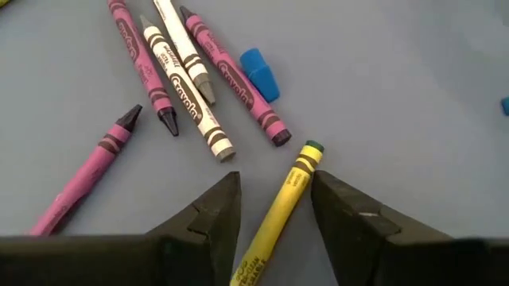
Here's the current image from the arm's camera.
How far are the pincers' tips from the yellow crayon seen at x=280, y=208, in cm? Around 1.0 cm, I'd say.
